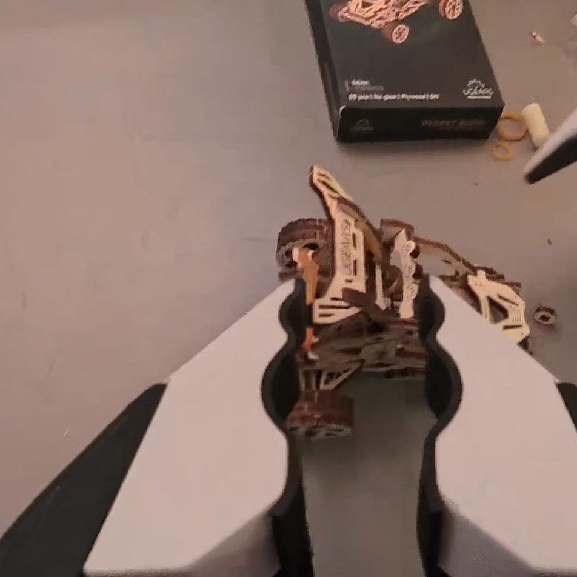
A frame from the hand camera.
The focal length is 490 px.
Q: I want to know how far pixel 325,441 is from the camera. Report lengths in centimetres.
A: It's roughly 20.0 cm from the lens.
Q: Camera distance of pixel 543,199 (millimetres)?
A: Looks like 263 mm.
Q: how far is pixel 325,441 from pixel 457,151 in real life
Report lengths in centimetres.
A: Around 18.3 cm.
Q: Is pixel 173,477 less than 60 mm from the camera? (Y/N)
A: N.
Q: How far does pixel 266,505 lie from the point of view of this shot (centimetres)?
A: The depth is 6.9 cm.
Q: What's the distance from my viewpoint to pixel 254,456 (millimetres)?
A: 77 mm or so.
